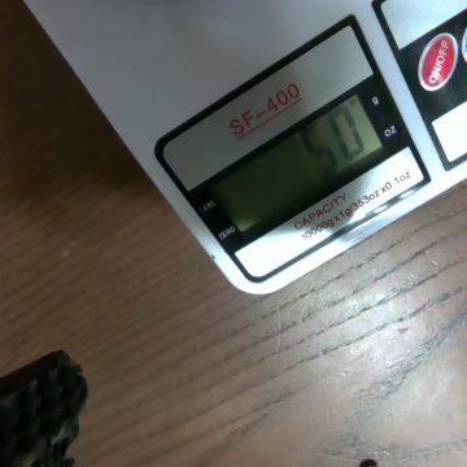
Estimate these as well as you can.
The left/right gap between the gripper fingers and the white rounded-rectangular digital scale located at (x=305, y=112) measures 0.7 cm right.
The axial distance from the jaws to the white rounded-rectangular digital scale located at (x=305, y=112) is 5.6 cm.
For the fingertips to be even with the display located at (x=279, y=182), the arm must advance 5.4 cm.
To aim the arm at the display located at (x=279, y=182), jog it 0.1 cm left and 2.9 cm up.
